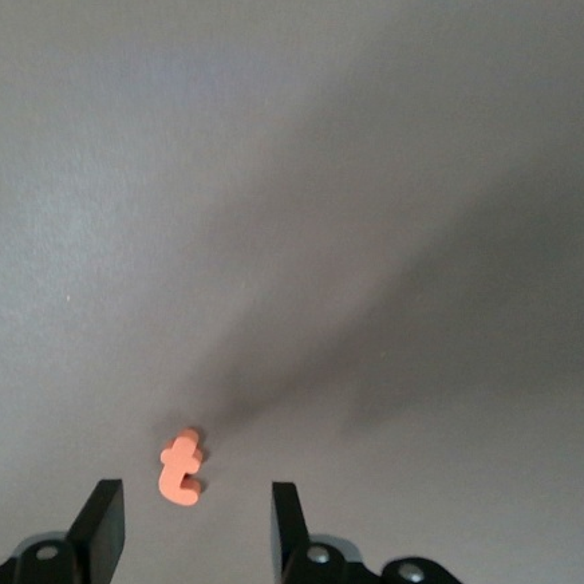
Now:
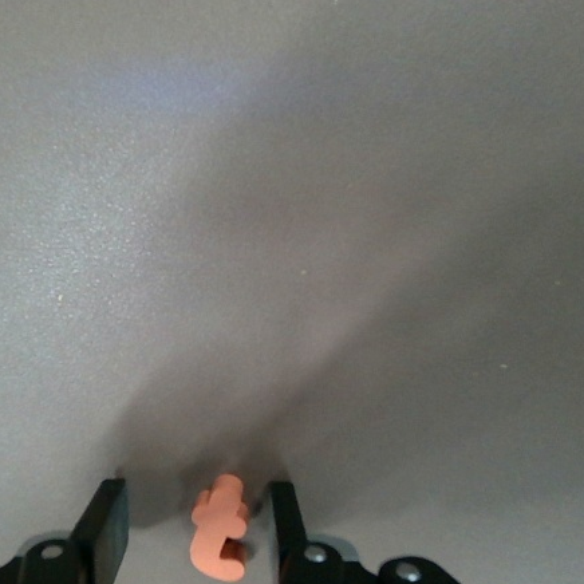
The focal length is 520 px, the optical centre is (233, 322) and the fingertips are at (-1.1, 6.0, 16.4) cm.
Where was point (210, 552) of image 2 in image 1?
[173, 483]
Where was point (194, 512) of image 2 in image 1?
[162, 454]
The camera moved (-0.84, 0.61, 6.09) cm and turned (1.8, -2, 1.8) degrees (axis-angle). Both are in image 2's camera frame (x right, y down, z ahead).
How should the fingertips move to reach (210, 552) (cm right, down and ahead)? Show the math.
Same point in image 1: (173, 483)
Lens distortion: small
Corrected for the turn = (173, 483) rotated by (-1.8, 2, -1.8) degrees = (196, 502)
Parallax in y = 502 - 552 = -50 px
Pixels from centre = 502 - 322 = 180 px
Depth = (focal length * move down - pixels from centre * move ahead) / parallax = (520 * 0.61 - 180 * 6.09) / (-50) = (317.2 - 1096.2) / (-50) = -779 / (-50) = 15.6 cm
Right of the camera = (x - centre x) * depth / focal length = (210 - 233) * 15.6 / 520 = -0.7 cm
Down from the camera = (y - centre y) * depth / focal length = (552 - 322) * 15.6 / 520 = 6.9 cm
Offset = (right, down, depth) - fingertips = (-0.7, 6.9, 15.6) - (-1.1, 6.0, 16.4) = (0.4, 0.9, -0.8) cm
Would the fingertips close on that exact spot? yes
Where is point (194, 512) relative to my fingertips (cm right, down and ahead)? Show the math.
Same point in image 1: (162, 454)
Lens distortion: small
Corrected for the turn = (162, 454) rotated by (-1.8, 2, -1.8) degrees = (184, 473)
Parallax in y = 473 - 512 = -39 px
Pixels from centre = 473 - 322 = 151 px
Depth = (focal length * move down - pixels from centre * move ahead) / parallax = (520 * 0.61 - 151 * 6.09) / (-39) = (317.2 - 919.59) / (-39) = -602.39 / (-39) = 15.4 cm
Right of the camera = (x - centre x) * depth / focal length = (194 - 233) * 15.4 / 520 = -1.2 cm
Down from the camera = (y - centre y) * depth / focal length = (512 - 322) * 15.4 / 520 = 5.6 cm
Offset = (right, down, depth) - fingertips = (-1.2, 5.6, 15.4) - (-1.1, 6.0, 16.4) = (-0.1, -0.4, -1.0) cm
Would the fingertips close on that exact spot? yes
